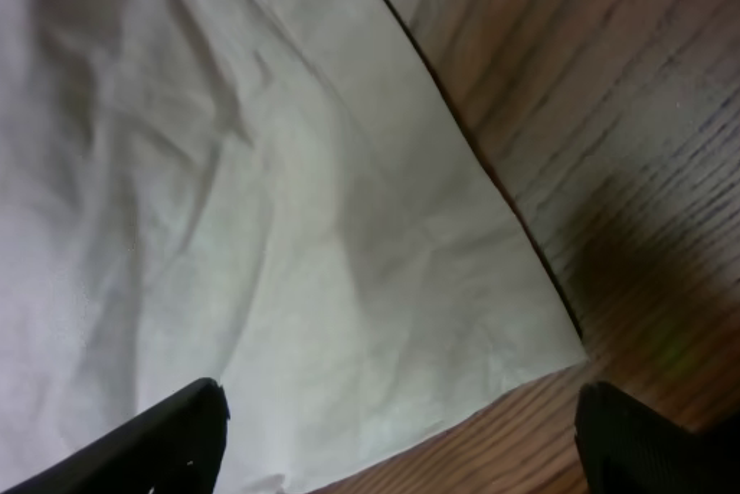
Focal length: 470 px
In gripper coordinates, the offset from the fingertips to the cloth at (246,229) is 55 mm left, 3 mm up and 80 mm forward.
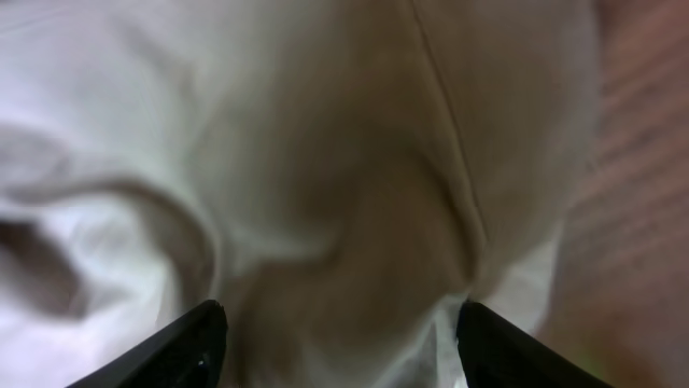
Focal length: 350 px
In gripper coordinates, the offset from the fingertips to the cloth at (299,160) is 12 mm left, 38 mm up and 24 mm forward.
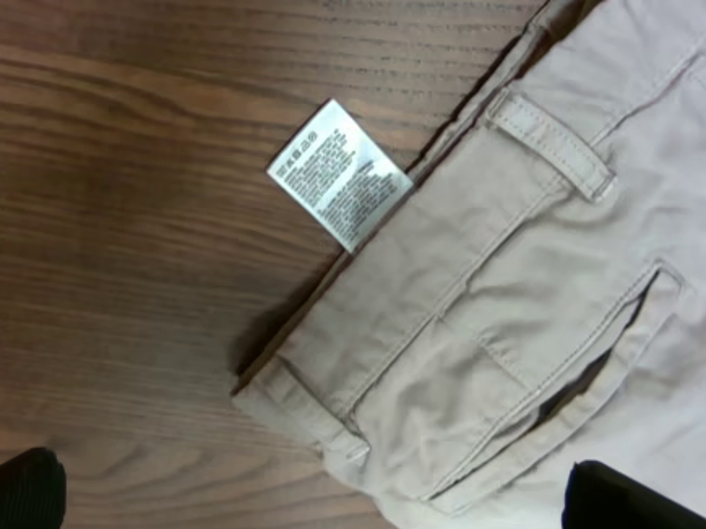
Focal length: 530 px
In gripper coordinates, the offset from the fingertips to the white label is 6 mm right, 26 mm up and 133 mm forward.
